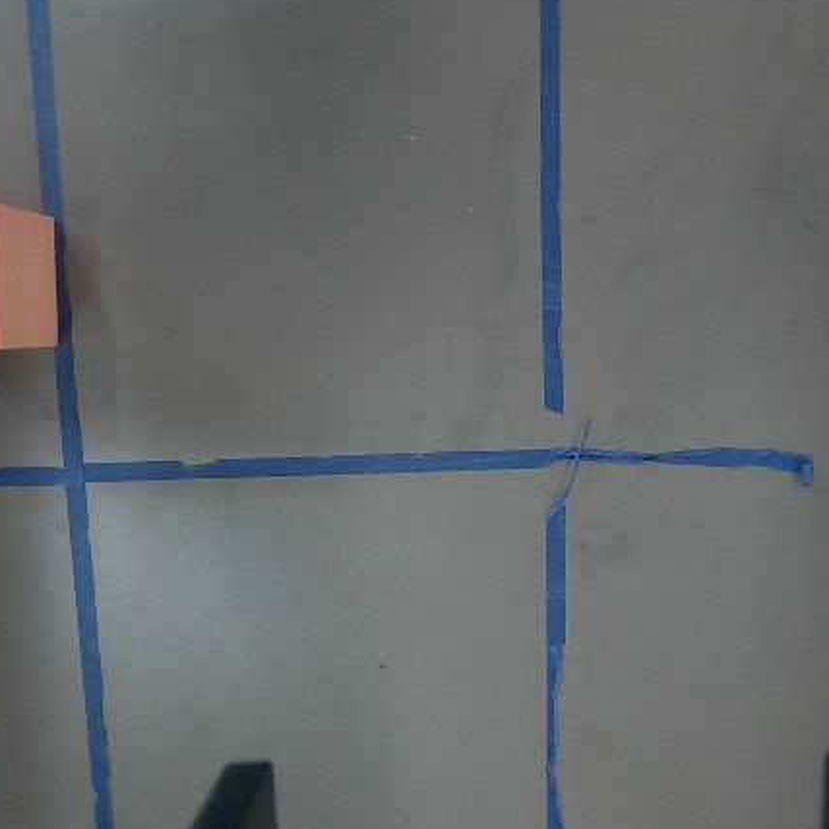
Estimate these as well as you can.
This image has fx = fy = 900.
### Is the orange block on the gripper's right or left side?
The side of the gripper that the orange block is on is the left.

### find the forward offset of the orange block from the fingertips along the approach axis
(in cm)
Depth-wise, along the approach, the orange block lies in front of the fingers by 24.0 cm.

